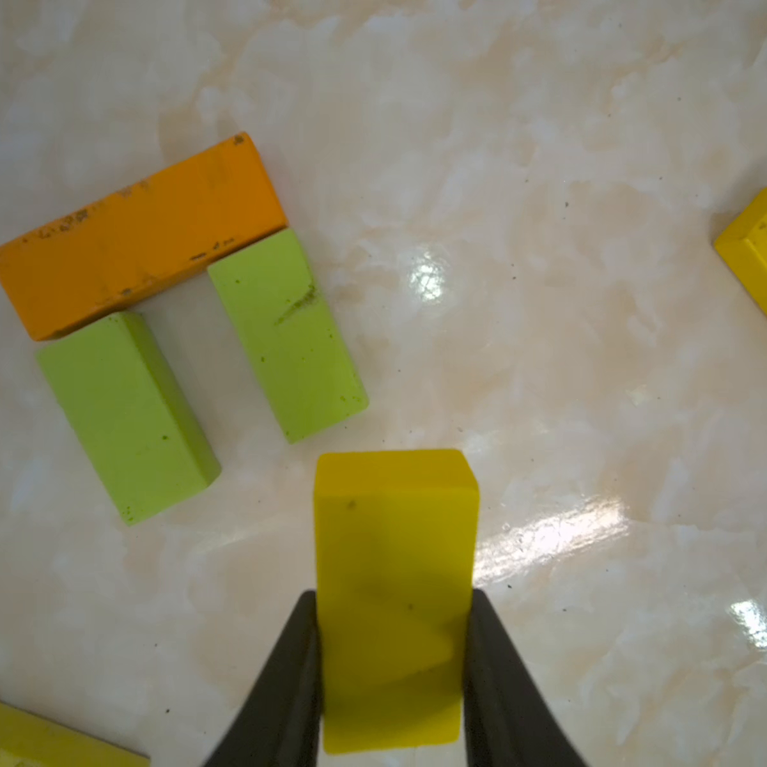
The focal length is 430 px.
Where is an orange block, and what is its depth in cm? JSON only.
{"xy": [139, 241], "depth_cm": 13.3}
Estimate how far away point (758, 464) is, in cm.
17.4
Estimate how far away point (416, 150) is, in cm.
15.1
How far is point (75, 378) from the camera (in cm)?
13.5
